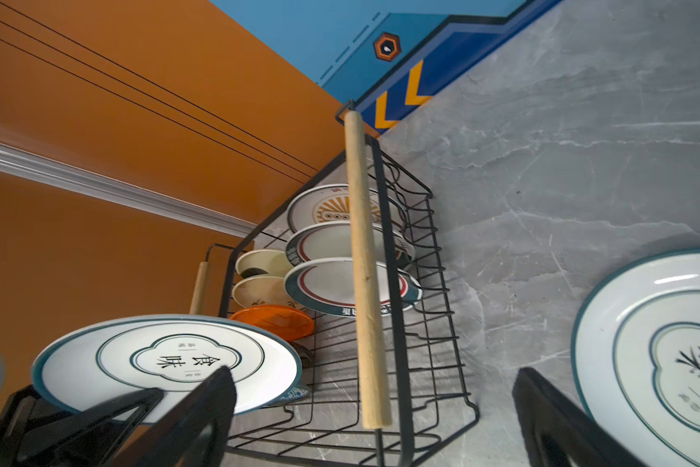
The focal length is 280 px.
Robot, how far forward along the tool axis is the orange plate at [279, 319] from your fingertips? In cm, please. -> Approximately 30.9 cm
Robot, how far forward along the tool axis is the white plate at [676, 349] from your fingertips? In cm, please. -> Approximately 8.9 cm
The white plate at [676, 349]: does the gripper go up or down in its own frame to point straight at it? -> Down
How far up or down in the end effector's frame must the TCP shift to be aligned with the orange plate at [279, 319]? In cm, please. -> Down by 27.8 cm
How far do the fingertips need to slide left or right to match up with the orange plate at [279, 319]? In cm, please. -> Left by 17.2 cm
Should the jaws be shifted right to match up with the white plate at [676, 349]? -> Yes
